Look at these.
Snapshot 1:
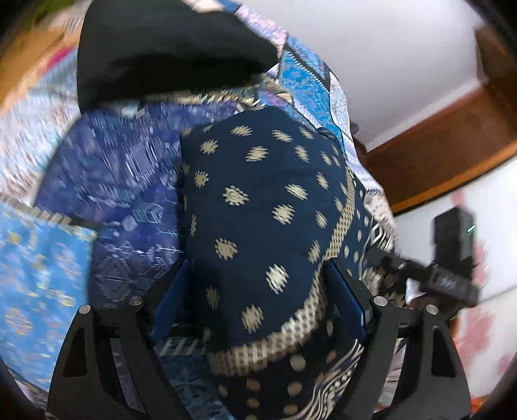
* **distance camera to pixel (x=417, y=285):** 0.152 m.
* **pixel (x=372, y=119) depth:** 1.625 m.
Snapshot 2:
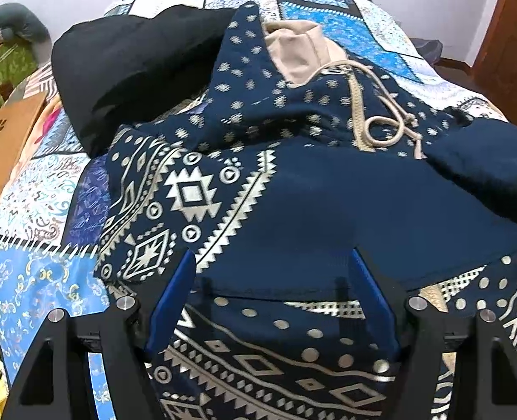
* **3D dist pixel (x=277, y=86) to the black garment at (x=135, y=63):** 0.156 m.
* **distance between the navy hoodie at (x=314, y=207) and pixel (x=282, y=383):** 0.112 m.
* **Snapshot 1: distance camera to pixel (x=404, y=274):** 0.148 m.
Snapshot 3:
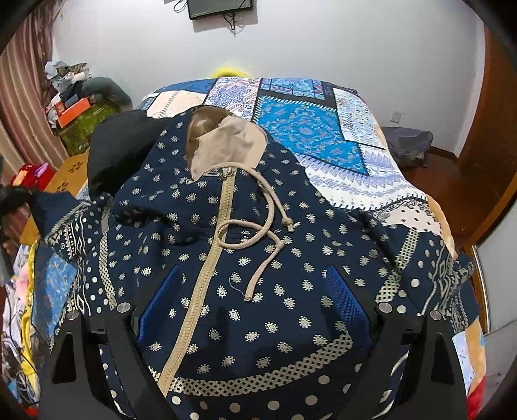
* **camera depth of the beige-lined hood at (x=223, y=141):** 0.257 m.
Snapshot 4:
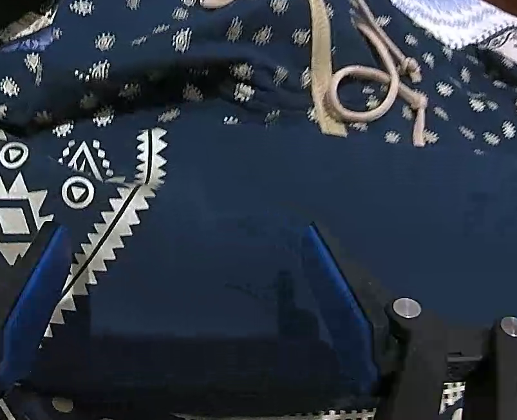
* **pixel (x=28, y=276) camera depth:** 0.082 m.
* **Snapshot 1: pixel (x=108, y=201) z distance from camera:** 0.135 m.
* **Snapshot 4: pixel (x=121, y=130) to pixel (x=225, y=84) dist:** 0.057 m.
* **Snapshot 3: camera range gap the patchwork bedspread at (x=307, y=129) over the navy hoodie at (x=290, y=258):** 0.231 m.
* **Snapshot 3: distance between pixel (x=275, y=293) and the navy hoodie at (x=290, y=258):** 0.041 m.
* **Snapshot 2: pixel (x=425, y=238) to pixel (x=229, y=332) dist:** 0.145 m.
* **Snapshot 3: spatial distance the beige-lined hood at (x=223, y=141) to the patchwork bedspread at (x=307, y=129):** 0.263 m.
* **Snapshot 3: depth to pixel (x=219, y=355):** 0.133 m.
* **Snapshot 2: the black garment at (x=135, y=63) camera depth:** 0.222 m.
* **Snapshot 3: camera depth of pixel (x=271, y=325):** 0.151 m.
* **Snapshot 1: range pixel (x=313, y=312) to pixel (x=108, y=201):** 0.175 m.
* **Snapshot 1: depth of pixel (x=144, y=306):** 0.063 m.
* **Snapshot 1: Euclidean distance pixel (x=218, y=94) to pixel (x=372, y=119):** 1.973 m.
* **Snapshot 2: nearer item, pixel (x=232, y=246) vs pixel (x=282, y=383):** Pixel (x=282, y=383).
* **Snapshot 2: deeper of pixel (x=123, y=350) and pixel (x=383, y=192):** Pixel (x=383, y=192).
